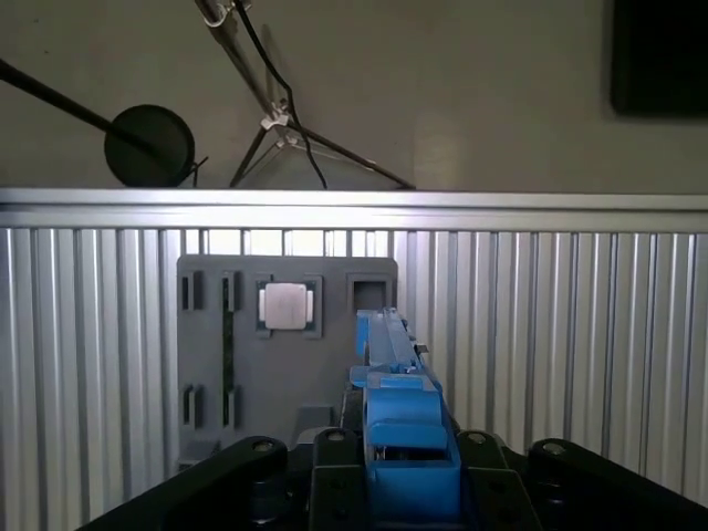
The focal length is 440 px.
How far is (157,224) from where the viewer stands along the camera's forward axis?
41.2 centimetres

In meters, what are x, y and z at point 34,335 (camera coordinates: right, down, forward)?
(-0.301, 0.060, 0.409)

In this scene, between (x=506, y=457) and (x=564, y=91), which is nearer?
(x=506, y=457)

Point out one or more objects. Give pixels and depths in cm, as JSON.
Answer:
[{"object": "small square white-silver chip", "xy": [284, 305], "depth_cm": 40.2}, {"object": "disk", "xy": [398, 414], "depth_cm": 11.4}, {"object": "grey fixture plate", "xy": [220, 376], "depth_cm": 39.6}]

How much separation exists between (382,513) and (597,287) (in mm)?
413

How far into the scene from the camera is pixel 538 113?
125.3 centimetres

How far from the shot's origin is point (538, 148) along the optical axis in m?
1.25

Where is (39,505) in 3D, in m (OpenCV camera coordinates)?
(-0.297, 0.221, 0.410)

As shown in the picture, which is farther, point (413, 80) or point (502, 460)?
point (413, 80)

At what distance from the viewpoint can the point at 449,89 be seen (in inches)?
48.85

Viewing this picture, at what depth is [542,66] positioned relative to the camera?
49.42 inches

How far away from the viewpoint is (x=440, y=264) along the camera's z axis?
429 mm

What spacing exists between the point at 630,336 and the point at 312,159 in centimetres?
92.0

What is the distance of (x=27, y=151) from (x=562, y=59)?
1.53 metres

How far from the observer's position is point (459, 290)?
430 millimetres

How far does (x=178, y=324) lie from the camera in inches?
16.04

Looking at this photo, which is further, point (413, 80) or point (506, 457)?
point (413, 80)

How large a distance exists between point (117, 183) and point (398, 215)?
1045 millimetres
